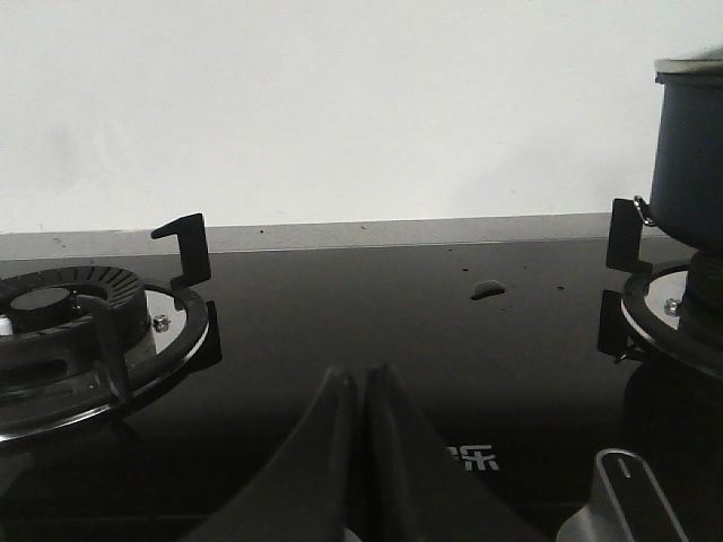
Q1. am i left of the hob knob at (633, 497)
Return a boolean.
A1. True

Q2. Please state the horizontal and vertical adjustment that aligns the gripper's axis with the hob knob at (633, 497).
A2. Right by 7.7 cm, down by 4.9 cm

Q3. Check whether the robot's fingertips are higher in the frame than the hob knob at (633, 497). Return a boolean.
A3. True

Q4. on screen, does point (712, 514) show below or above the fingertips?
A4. Below

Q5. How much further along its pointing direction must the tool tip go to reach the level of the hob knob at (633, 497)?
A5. 2.5 cm

